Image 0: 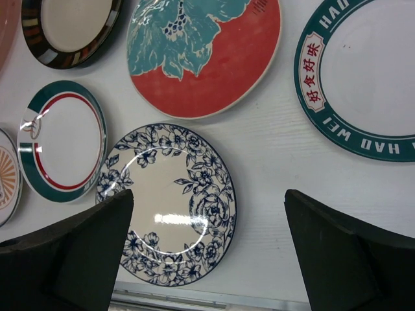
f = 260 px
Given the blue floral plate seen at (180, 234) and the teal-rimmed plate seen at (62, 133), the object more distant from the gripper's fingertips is the teal-rimmed plate.
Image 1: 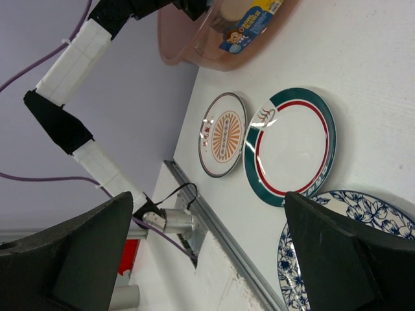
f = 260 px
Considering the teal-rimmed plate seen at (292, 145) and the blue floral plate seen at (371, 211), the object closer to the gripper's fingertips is the blue floral plate.
